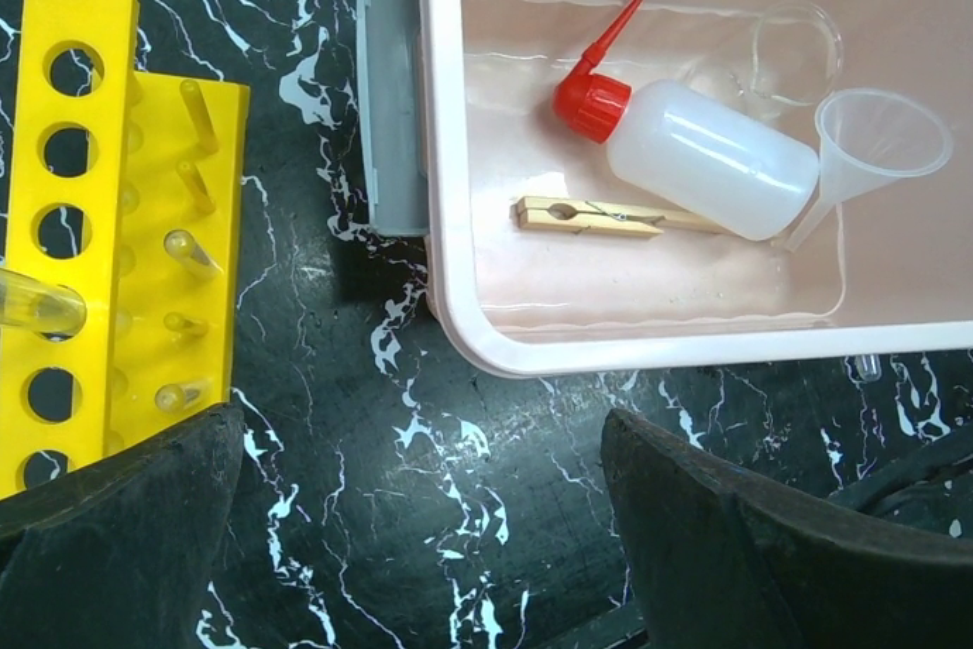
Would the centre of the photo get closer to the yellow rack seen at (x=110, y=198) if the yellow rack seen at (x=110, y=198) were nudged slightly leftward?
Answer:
no
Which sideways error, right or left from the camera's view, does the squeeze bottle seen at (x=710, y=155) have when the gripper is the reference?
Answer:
right
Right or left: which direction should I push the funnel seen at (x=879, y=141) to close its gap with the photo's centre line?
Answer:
left
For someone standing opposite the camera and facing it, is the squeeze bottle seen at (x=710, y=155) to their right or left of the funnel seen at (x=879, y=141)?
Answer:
right
